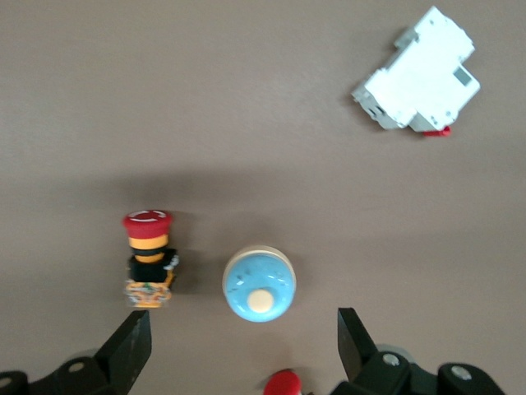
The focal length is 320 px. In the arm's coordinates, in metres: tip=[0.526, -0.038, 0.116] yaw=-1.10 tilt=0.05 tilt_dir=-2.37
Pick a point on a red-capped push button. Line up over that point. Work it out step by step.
Red-capped push button: at (149, 257)
Where the gripper would land: (249, 245)
Error right in the image ≈ -0.081 m
Error up in the image ≈ -0.003 m
Image right, in the arm's axes = (cos(yaw), sin(yaw)) = (cos(-1.10), sin(-1.10)) = (0.454, -0.891)
Image up, in the arm's axes = (-sin(yaw), cos(yaw)) = (0.891, 0.454)
Move = error right · image right + error up · image up = -0.081 · (0.454, -0.891) + (-0.003) · (0.891, 0.454) = (-0.039, 0.071) m
Goal = tip + move = (0.526, -0.038) + (-0.039, 0.071) = (0.487, 0.033) m
Length of the move = √((-0.039)² + 0.071²) = 0.081 m
Lined up already (within 0.02 m)? 0.081 ≥ 0.02, so no
